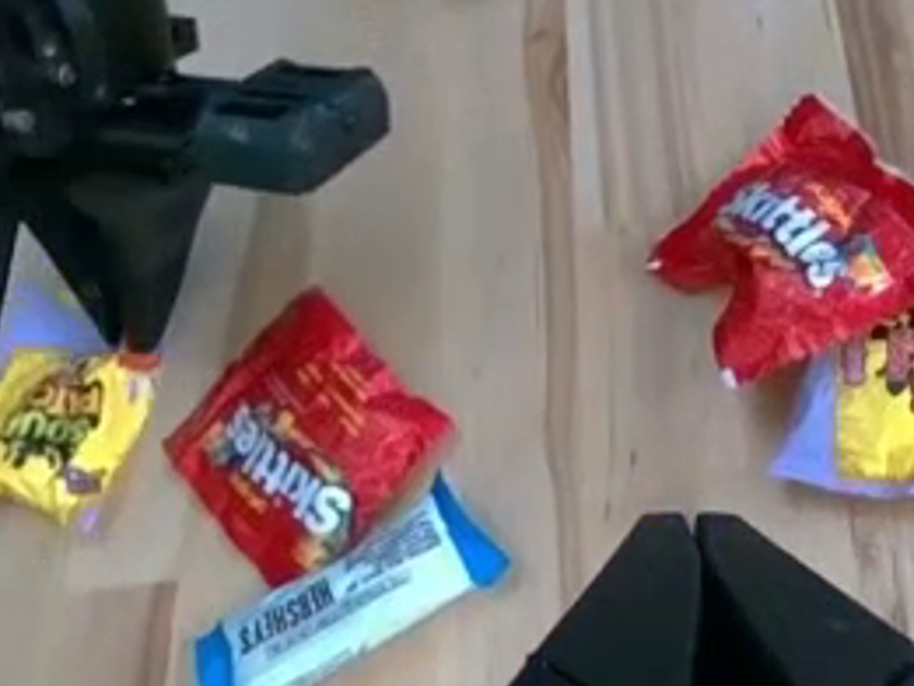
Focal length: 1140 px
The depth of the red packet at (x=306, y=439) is 33.9 centimetres.
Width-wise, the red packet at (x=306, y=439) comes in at 7.0 centimetres.
